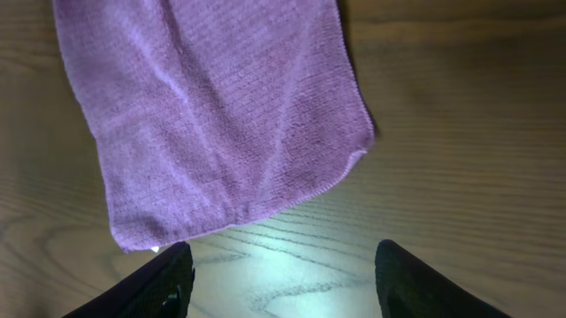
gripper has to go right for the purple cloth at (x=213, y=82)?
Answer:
no
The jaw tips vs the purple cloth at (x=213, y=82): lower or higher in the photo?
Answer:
lower
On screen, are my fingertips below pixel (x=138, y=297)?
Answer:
no
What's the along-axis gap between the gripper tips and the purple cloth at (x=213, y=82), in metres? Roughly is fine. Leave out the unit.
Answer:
0.20
